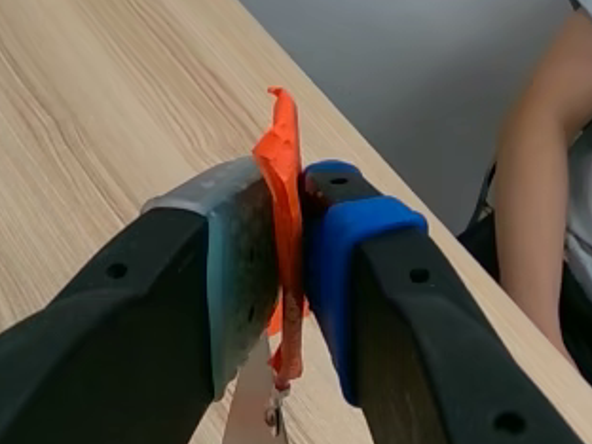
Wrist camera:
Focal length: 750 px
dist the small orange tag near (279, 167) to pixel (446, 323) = 47 mm
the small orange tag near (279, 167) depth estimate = 119 mm
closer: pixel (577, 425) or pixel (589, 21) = pixel (577, 425)
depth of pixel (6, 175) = 505 mm
